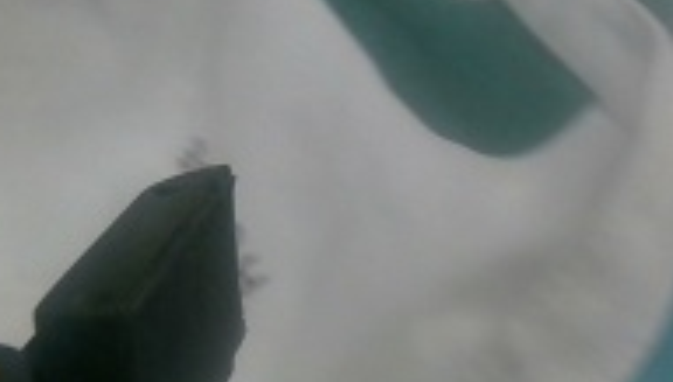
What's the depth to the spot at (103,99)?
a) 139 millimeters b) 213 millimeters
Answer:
b
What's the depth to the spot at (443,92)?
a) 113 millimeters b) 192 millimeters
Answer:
b
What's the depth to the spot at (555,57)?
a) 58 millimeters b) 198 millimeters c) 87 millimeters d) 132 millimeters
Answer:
b
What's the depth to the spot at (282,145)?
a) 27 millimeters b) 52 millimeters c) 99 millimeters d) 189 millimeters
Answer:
d
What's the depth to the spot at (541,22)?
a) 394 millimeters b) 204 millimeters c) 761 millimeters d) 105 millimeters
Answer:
b
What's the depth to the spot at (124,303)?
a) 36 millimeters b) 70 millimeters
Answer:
b
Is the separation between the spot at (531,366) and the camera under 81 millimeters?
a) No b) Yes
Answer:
a
